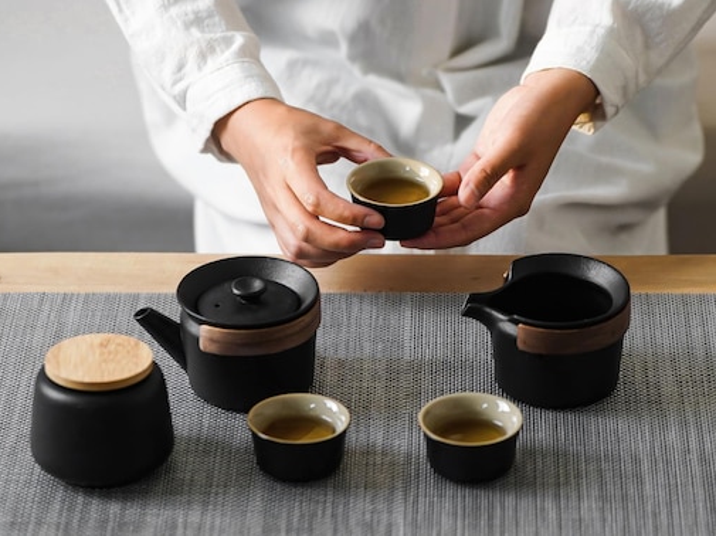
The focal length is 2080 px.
- bigger one among the teapot lid at (x=247, y=292) and the wooden jar lid at (x=98, y=362): The teapot lid.
- camera range to the wooden jar lid at (x=98, y=362): 4 feet.
